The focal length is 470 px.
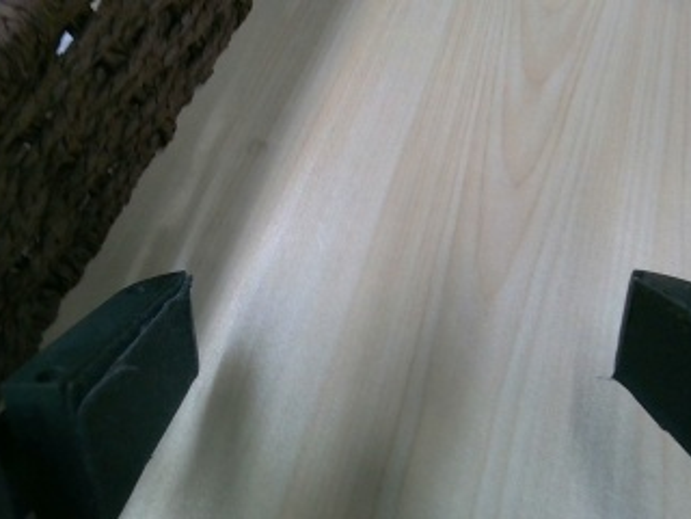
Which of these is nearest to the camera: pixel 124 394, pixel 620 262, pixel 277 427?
pixel 124 394

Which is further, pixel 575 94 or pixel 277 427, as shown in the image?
pixel 575 94

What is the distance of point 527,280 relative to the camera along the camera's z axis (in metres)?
0.136

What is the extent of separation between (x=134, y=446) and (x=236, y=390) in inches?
1.91

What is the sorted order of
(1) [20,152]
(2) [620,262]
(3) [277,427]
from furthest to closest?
(2) [620,262], (3) [277,427], (1) [20,152]

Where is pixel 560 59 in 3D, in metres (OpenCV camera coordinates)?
(0.079, -0.073, 0.168)

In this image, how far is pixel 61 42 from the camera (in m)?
0.089

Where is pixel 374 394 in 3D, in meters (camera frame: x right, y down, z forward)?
(0.008, 0.035, 0.121)

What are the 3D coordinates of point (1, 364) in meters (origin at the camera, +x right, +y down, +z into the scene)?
(-0.065, 0.020, 0.090)

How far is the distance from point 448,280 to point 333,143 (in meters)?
0.055

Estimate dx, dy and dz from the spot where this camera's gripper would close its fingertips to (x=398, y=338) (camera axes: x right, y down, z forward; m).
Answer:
(0.001, 0.014, 0.014)

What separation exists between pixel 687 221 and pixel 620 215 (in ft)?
0.077

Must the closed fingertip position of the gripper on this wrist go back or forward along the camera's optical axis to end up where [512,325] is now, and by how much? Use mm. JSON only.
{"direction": "forward", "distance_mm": 18}

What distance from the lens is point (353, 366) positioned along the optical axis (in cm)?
12.3

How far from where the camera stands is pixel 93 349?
0.208 ft

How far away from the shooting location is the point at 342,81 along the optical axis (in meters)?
0.154

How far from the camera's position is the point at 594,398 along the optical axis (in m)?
0.126

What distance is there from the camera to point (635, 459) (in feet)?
0.400

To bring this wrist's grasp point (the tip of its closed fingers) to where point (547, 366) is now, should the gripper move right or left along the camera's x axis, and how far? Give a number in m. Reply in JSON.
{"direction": "right", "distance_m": 0.043}

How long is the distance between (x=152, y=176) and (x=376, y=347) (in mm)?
80

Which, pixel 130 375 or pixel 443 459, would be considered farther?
pixel 443 459

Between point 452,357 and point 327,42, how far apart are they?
0.366 ft

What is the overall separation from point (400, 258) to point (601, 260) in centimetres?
6.3

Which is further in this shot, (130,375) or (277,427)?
(277,427)

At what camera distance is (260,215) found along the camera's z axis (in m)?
0.135

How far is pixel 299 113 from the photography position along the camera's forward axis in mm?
148

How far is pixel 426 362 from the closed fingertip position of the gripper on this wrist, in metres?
0.025
